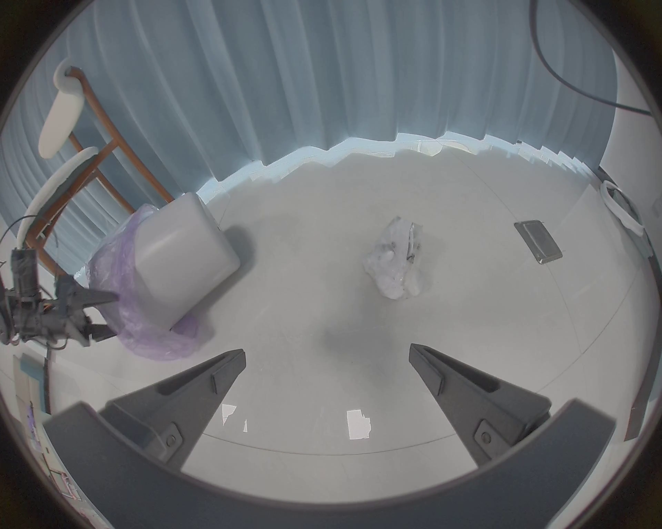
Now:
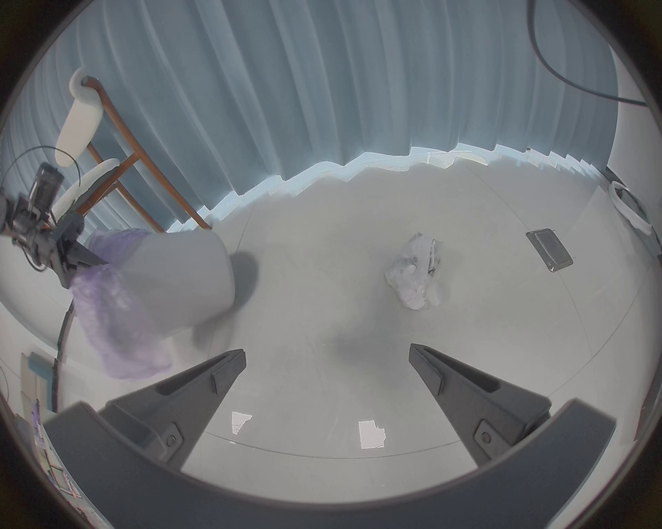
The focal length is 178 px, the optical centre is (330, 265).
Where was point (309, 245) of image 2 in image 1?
[288, 232]
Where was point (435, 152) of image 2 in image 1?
[422, 139]
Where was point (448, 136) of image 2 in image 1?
[436, 124]
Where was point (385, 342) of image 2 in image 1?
[363, 333]
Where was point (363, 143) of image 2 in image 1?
[348, 128]
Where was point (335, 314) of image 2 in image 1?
[312, 303]
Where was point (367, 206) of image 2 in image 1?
[349, 192]
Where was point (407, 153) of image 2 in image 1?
[392, 139]
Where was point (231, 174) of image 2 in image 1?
[211, 160]
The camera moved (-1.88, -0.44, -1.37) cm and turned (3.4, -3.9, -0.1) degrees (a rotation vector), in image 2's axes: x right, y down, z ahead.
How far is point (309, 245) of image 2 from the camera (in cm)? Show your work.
In image 1: (288, 232)
Lens distortion: small
Without the rotation = (288, 232) rotated by (-3.4, 3.9, 0.1) degrees = (301, 243)
Disparity in x = 301 − 309 = -8 px, too small to triangulate
Estimated depth ≈ 42.8 cm
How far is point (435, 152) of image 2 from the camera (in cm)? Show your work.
In image 1: (422, 139)
Lens distortion: too large to triangulate
Estimated depth ≈ 54.2 cm
